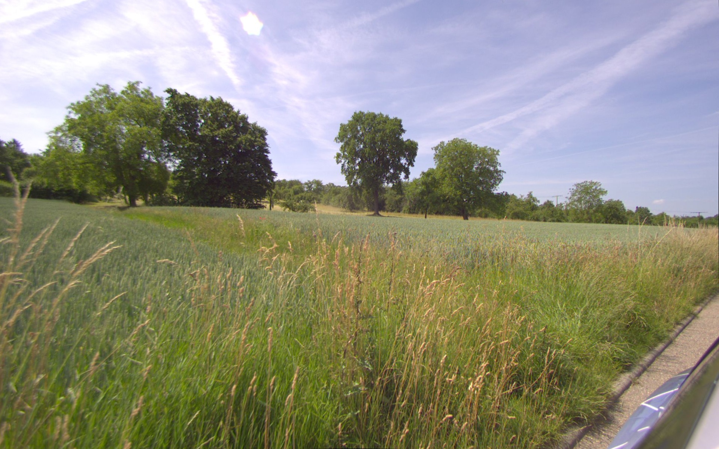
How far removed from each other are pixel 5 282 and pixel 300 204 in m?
47.6

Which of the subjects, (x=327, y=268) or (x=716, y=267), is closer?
(x=327, y=268)

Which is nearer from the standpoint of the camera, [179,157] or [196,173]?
[196,173]

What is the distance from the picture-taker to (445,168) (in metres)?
71.8

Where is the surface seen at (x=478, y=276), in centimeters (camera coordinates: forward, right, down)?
(602, 201, 87)

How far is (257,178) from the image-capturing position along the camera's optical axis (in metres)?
42.2

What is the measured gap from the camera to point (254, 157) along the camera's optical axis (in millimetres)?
41912

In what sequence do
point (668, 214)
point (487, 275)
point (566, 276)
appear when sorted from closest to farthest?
point (566, 276) < point (487, 275) < point (668, 214)

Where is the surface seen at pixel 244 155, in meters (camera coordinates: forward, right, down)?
(43.34, -12.84, -7.32)

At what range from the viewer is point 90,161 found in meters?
35.4

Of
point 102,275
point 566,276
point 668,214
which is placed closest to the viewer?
point 102,275

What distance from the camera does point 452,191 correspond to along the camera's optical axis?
6538cm

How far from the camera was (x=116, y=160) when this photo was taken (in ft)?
125

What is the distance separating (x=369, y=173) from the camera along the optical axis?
68.4 meters

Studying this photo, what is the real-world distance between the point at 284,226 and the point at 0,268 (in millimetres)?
7893

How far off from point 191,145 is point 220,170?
364 centimetres

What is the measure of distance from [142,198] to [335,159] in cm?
3701

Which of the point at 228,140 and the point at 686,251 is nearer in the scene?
the point at 686,251

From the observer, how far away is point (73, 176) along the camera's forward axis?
4238cm

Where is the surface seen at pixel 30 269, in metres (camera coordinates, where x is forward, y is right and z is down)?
(3.21, -2.80, 0.41)

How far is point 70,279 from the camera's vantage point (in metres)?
3.13

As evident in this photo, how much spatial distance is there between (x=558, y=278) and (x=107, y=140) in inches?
1699

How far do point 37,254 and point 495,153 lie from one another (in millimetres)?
71696
